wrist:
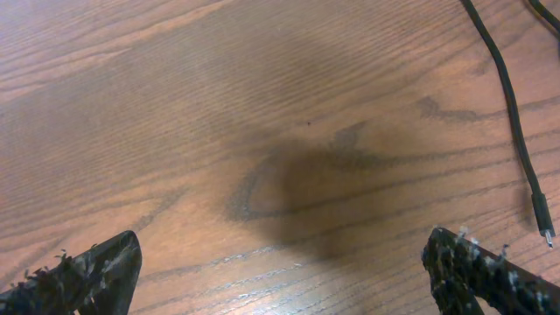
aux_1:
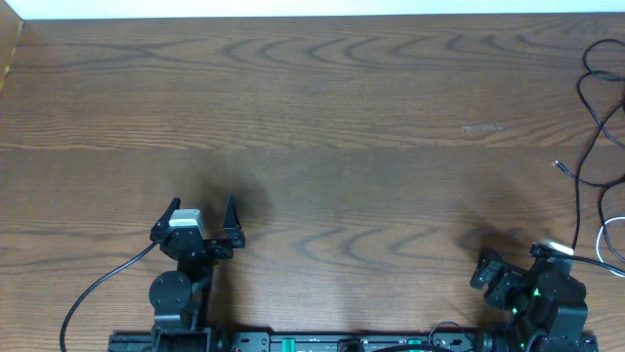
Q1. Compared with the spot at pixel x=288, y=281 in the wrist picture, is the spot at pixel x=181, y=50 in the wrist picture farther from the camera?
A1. Yes

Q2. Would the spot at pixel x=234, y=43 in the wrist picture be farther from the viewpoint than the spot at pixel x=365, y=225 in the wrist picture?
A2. Yes

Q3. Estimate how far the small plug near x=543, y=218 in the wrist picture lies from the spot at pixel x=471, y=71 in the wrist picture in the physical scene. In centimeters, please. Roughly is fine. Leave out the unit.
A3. 12

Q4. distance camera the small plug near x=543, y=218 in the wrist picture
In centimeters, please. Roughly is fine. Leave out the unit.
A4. 18

